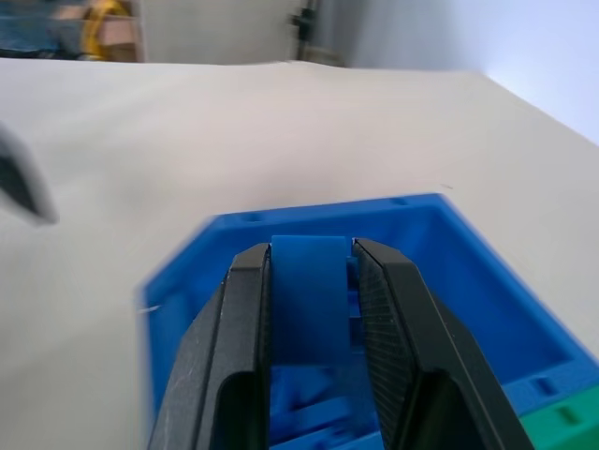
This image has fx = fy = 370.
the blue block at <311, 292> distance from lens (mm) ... 89
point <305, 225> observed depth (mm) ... 189
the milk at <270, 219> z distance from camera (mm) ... not visible
